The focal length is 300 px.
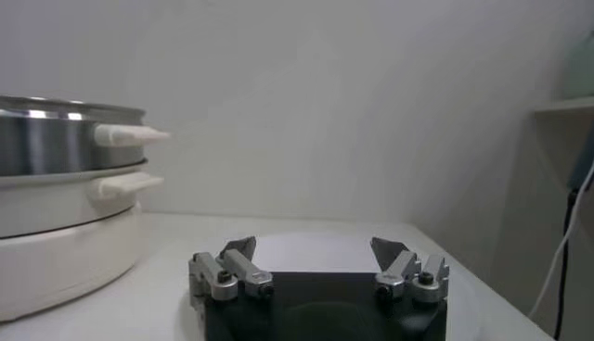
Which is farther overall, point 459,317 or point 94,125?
point 94,125

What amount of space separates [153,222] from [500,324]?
0.612 m

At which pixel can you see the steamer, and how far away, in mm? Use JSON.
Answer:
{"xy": [56, 140], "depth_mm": 296}

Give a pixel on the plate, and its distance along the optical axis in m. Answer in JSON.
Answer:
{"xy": [316, 244], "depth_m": 0.506}

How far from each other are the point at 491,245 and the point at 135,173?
2.601 feet

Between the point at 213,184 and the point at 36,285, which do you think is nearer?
the point at 36,285

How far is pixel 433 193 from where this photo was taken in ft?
2.358

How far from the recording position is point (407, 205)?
28.38 inches

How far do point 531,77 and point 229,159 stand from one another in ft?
2.329

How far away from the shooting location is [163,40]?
64.7 cm

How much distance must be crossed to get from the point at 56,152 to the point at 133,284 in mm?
190

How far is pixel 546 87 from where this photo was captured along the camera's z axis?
0.689 meters

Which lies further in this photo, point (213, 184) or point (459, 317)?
point (213, 184)

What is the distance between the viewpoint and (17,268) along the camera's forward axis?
0.292 metres

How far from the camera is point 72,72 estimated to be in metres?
0.655

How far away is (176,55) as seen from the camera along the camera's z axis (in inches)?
25.68

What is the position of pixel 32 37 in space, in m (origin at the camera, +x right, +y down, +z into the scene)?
(-0.570, -0.287, 0.644)

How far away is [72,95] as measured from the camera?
26.20 inches

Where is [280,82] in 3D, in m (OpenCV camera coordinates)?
(-0.043, -0.197, 0.666)
